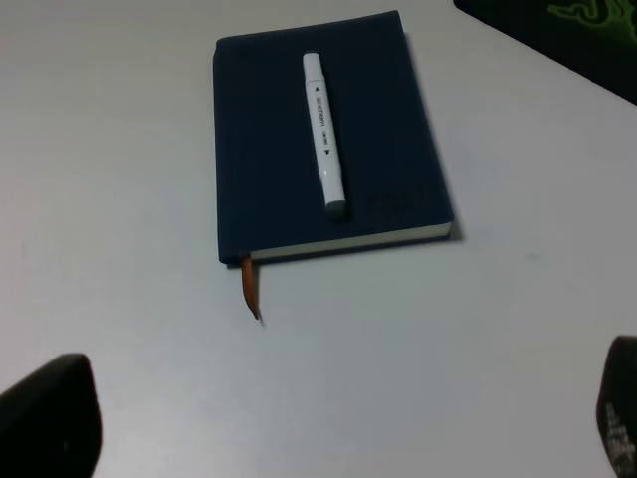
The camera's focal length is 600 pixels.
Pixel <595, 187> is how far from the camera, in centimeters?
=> Around 42.3 cm
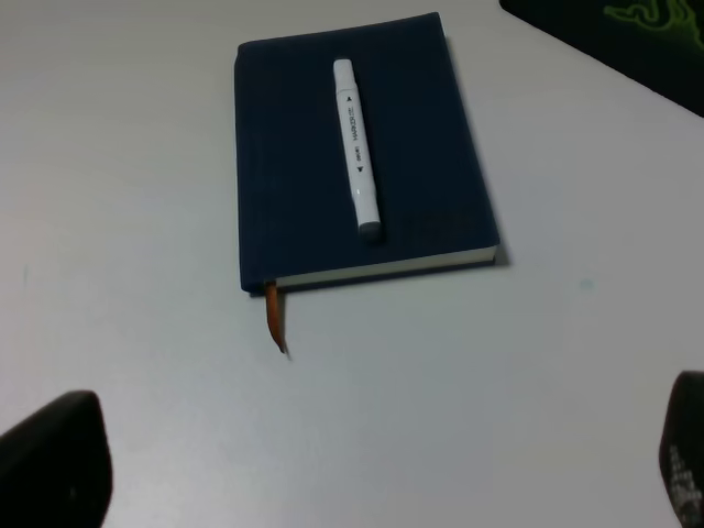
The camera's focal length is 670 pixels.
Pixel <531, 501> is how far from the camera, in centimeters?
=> Around 33.2 cm
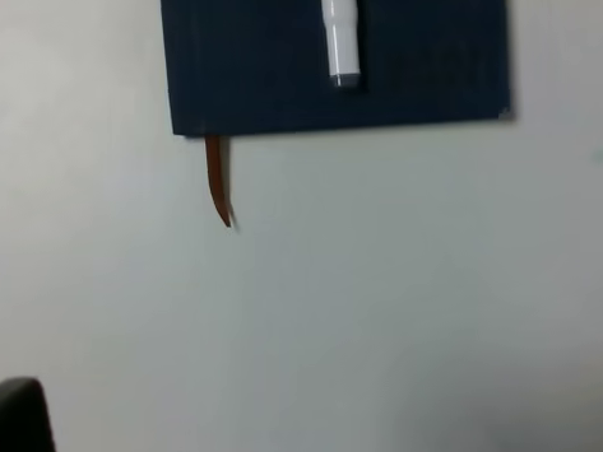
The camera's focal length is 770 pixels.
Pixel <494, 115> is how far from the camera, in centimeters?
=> Around 35.4 cm
